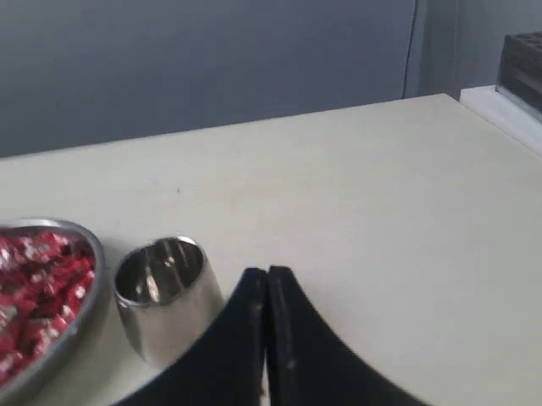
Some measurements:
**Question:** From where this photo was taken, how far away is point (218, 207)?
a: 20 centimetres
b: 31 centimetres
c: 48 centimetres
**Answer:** c

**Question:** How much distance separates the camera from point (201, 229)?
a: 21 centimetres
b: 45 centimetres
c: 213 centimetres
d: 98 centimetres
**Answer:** b

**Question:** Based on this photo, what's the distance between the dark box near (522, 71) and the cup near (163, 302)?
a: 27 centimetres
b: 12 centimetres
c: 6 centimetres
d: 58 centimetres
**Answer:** d

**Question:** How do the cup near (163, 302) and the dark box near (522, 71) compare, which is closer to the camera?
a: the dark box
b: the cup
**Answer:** b

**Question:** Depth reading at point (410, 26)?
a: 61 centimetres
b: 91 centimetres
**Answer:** b

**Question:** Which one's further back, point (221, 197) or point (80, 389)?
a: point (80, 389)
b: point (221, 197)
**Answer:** b

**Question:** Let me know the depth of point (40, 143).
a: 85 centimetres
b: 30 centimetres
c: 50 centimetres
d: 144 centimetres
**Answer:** a

